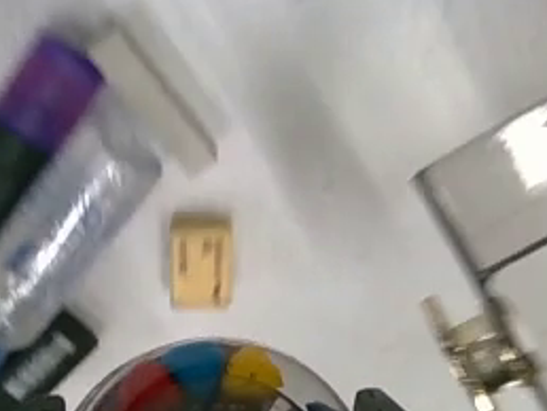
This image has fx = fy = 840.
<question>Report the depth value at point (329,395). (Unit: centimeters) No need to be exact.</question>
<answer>Roughly 13 cm.</answer>
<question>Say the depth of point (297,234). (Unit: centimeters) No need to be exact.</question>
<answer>Roughly 32 cm.</answer>
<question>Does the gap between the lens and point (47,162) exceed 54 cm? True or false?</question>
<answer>false</answer>
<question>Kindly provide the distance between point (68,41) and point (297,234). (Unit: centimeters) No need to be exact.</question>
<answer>About 11 cm, straight-line.</answer>
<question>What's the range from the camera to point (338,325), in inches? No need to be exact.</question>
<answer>About 13 in from the camera.</answer>
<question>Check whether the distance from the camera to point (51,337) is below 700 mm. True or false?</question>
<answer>true</answer>
